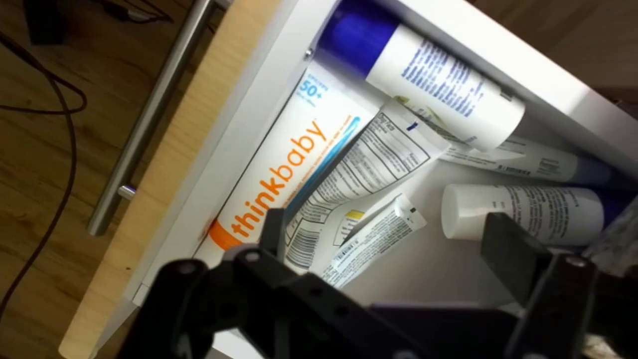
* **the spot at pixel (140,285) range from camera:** 226 millimeters.
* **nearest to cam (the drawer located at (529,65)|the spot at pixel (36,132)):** The drawer located at (529,65).
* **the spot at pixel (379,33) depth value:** 199 millimeters.
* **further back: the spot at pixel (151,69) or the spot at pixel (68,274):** The spot at pixel (68,274).
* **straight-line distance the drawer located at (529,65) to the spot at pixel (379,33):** 77 millimeters.
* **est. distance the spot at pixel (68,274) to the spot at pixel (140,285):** 1229 millimeters.
